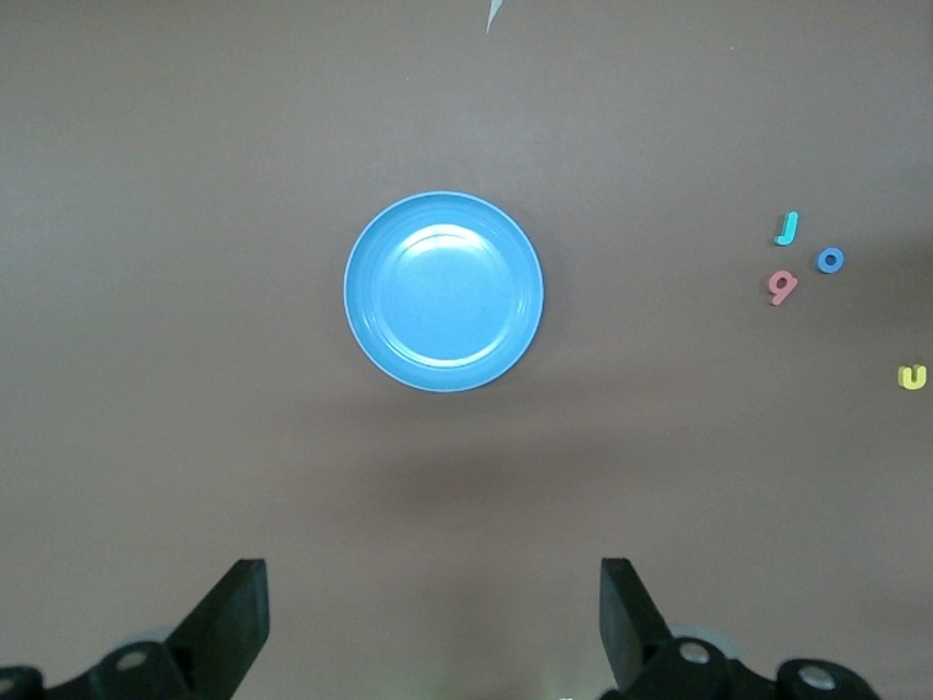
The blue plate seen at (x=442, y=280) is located 17.0 inches from the end effector's fingertips.
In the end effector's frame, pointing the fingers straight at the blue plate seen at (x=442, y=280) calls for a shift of 0.8 inches to the left and 4.0 inches up.
